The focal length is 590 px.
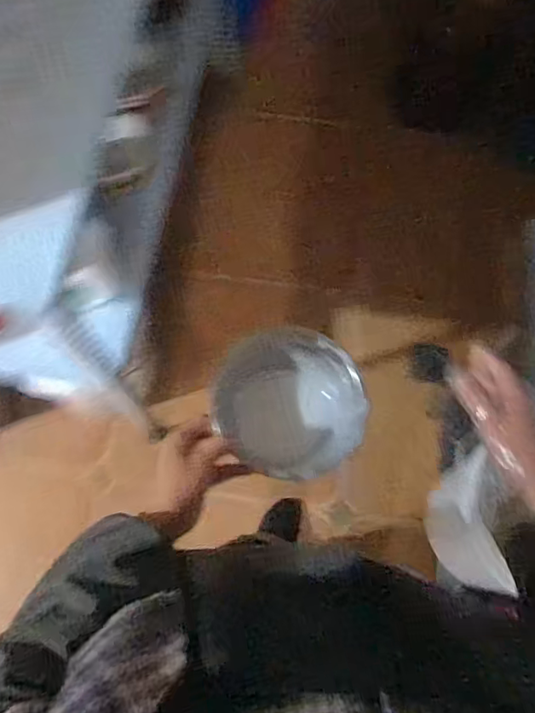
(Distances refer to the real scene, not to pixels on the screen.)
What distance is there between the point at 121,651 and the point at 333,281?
4.789 ft

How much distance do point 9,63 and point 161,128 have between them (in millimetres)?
311

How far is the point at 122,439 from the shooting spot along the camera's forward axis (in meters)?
1.530

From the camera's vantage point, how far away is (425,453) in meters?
1.622

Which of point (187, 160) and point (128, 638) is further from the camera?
point (187, 160)

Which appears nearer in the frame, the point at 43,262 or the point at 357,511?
the point at 43,262

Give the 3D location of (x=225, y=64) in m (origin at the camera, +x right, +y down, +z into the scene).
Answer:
(-0.106, -0.734, 1.470)

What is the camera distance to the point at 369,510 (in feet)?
5.269

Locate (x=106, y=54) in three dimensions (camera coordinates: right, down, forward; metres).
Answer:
(-0.311, -0.586, 1.133)

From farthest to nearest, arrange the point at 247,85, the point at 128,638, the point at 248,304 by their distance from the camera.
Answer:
the point at 248,304 > the point at 247,85 > the point at 128,638

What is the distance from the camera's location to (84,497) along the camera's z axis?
1532 millimetres

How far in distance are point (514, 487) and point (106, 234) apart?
924 millimetres

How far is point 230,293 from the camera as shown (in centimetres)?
168.1

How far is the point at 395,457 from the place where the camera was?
64.51 inches

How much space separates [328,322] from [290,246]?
24.3cm

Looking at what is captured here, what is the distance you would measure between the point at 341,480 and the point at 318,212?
29.00 inches

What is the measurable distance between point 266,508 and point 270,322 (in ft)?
1.757

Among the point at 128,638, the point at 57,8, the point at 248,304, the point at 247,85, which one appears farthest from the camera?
the point at 248,304

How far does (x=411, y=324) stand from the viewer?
1621 mm

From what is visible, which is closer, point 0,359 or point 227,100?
point 0,359

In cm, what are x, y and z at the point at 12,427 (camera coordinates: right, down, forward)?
(-65.3, 18.1, 151.9)

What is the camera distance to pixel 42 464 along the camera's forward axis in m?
1.538

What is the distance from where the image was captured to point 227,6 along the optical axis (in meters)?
1.406
